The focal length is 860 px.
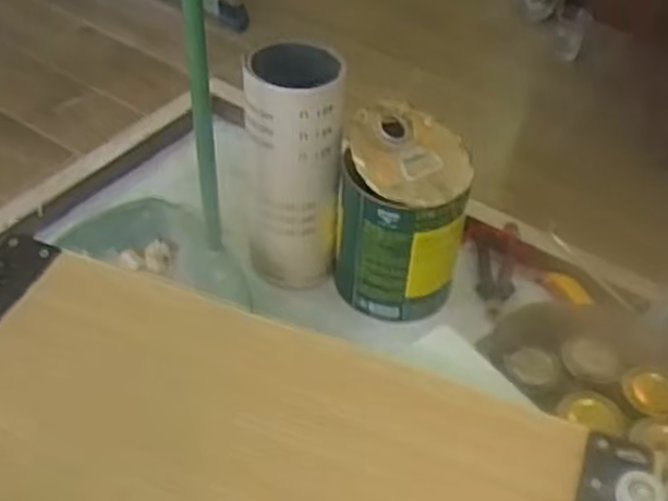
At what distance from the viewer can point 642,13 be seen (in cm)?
222.5

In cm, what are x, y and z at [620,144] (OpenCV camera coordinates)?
(67.3, -25.0, 200.8)

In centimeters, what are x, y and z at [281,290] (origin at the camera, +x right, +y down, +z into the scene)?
(-6.9, 5.2, 113.8)

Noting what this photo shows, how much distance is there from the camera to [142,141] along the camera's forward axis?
126.3cm

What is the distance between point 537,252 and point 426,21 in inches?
53.70

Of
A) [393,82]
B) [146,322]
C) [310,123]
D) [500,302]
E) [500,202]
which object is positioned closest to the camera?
[146,322]

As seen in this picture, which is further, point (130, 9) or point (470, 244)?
point (130, 9)

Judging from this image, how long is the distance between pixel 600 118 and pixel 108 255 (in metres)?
1.39

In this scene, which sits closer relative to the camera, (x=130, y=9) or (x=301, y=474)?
(x=301, y=474)

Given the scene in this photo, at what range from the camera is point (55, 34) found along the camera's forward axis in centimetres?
216.9

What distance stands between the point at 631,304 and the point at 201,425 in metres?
0.75

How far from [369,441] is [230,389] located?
99 millimetres

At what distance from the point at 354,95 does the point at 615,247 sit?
29.37 inches

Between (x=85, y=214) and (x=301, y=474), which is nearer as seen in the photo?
(x=301, y=474)

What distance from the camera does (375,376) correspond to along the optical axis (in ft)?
1.93

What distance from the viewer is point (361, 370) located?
1.935ft

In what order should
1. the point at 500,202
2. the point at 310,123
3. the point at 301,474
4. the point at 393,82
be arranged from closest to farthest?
the point at 301,474 → the point at 310,123 → the point at 500,202 → the point at 393,82

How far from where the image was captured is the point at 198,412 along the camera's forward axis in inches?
22.07

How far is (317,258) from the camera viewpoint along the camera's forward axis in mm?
1101

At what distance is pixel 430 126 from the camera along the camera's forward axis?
104.7 centimetres

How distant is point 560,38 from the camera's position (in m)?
2.32

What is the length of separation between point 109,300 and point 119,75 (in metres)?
1.57

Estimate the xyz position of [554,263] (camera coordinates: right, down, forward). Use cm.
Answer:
(30.1, 1.7, 117.0)
